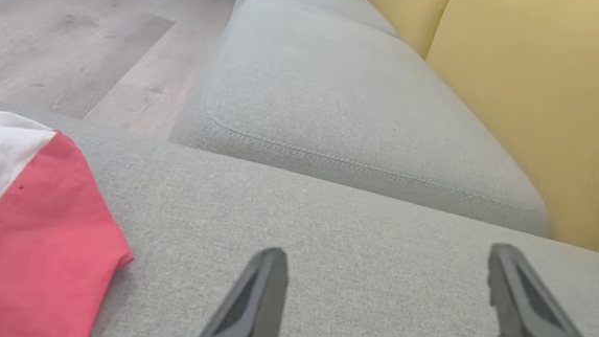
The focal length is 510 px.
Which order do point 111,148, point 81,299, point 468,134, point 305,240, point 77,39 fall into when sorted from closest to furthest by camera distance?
1. point 81,299
2. point 305,240
3. point 111,148
4. point 468,134
5. point 77,39

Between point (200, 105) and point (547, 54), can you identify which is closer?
point (200, 105)

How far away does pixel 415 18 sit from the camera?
1.83m

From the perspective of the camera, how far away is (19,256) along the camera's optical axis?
0.27 m

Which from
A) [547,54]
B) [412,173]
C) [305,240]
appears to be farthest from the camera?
[547,54]

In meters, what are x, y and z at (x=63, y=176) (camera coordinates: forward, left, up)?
(0.315, 0.132, -0.006)

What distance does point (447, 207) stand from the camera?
68.9cm

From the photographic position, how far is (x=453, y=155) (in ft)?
2.41

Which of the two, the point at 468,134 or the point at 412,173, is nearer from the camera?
the point at 412,173

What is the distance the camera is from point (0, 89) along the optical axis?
4.405 ft

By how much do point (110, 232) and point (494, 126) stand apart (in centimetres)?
93.4

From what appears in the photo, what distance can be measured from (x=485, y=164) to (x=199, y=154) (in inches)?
17.70

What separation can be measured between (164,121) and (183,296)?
117.5cm

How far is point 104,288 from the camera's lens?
10.44 inches

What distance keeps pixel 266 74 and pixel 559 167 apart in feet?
1.64

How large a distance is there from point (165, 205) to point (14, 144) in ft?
0.33

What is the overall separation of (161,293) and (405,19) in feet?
6.08

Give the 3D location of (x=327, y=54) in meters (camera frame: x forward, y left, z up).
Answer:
(1.007, -0.058, 0.215)

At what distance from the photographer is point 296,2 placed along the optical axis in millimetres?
1589

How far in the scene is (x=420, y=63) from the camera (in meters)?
1.35

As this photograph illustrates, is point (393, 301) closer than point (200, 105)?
Yes

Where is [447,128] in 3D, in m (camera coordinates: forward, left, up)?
(0.815, -0.242, 0.066)

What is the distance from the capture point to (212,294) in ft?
0.98
